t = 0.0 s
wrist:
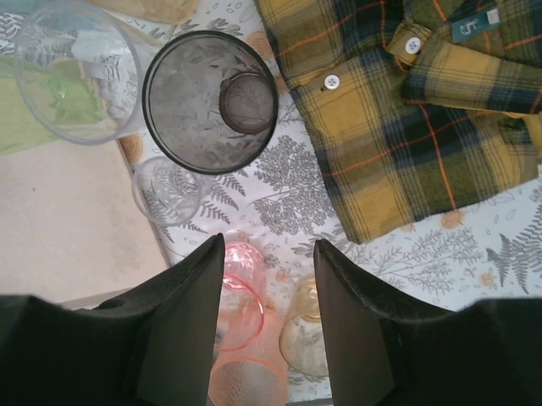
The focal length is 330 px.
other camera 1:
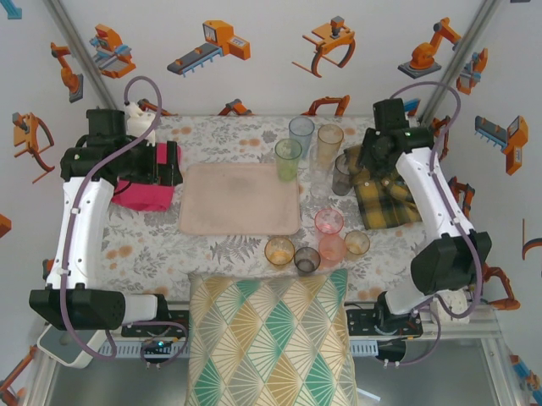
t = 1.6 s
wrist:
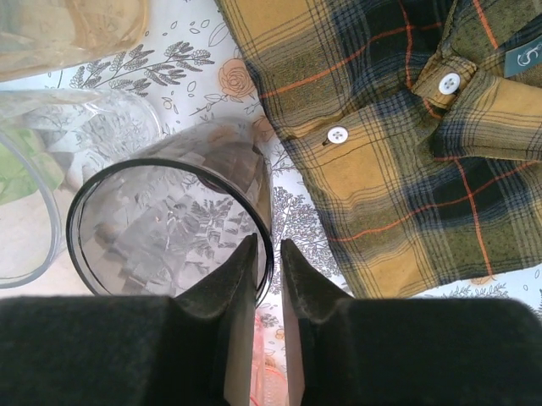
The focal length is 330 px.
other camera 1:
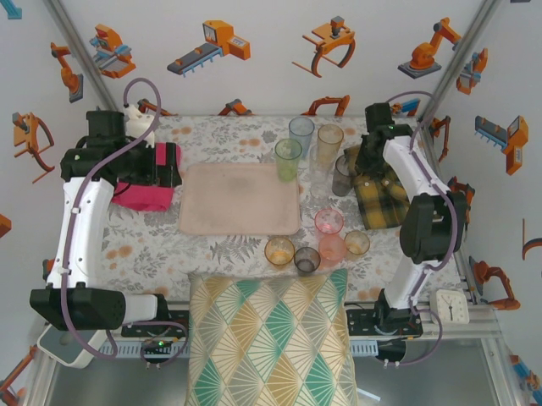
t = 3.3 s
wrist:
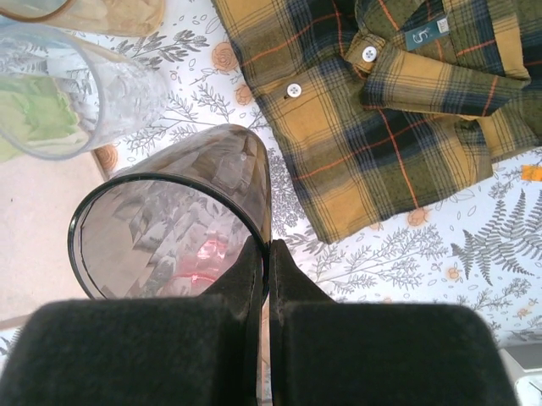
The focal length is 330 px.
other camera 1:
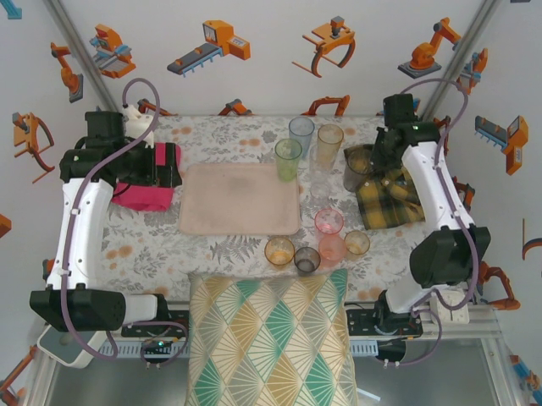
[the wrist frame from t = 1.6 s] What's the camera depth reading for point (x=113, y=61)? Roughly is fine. 24 cm
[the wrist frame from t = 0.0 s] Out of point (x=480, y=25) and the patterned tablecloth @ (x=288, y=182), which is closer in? point (x=480, y=25)
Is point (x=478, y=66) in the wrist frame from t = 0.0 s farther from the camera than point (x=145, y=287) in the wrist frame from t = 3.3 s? yep
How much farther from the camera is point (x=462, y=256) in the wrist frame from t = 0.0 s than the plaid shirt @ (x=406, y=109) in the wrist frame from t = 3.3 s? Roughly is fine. 5 cm
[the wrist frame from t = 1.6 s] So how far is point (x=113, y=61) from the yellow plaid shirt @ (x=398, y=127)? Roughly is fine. 20 cm
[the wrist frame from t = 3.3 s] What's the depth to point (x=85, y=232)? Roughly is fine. 14 cm
